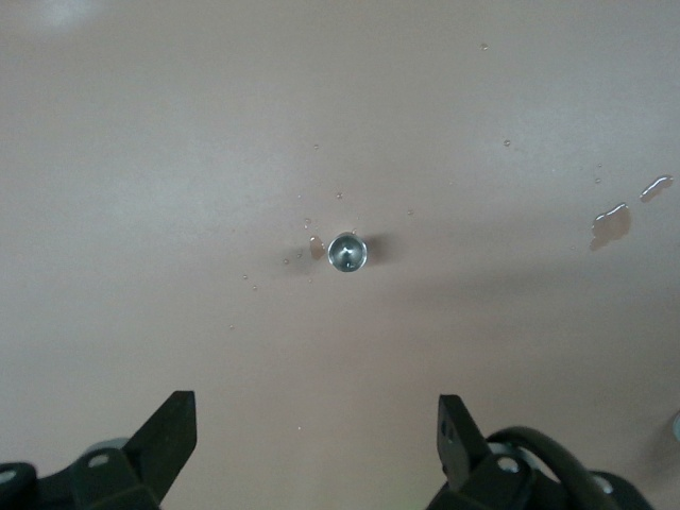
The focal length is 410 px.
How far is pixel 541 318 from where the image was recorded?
65.1 centimetres

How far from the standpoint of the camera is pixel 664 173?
622mm

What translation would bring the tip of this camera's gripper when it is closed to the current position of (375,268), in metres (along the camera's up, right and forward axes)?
(0.049, 0.060, 0.476)

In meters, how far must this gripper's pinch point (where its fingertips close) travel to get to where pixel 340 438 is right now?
0.564

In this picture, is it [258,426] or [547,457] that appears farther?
[258,426]

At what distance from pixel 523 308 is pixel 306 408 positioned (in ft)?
1.256

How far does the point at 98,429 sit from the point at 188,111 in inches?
21.16

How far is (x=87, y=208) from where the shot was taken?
2.063 feet

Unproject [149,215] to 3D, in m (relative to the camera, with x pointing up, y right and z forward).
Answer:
(0.068, -0.298, 0.630)

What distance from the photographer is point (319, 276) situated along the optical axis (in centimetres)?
64.2

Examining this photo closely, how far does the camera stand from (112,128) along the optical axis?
61.3 cm

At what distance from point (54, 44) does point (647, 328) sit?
39.58 inches

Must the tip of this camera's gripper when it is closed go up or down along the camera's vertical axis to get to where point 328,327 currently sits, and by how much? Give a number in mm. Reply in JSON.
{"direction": "down", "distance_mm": 46}

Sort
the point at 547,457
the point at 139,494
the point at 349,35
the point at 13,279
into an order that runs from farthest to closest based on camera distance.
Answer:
the point at 13,279
the point at 349,35
the point at 547,457
the point at 139,494

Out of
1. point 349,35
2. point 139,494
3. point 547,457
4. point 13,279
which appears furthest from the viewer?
point 13,279

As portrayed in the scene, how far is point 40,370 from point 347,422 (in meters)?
0.507

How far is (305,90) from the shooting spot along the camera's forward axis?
1.987ft

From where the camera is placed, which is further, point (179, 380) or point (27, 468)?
point (179, 380)

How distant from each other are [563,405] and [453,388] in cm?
18.6

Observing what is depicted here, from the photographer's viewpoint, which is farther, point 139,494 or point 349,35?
point 349,35

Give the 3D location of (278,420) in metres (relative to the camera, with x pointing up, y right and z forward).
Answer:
(-0.263, -0.106, 0.674)

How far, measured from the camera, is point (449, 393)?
66.7cm

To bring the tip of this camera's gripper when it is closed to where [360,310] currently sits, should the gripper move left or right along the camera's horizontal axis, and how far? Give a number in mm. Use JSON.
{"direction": "right", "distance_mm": 38}

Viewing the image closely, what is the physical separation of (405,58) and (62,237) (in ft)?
1.932

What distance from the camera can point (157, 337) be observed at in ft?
2.151

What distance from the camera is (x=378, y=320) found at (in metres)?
0.652

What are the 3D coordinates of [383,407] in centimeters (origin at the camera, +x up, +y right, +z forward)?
(-24.1, 6.5, 67.0)
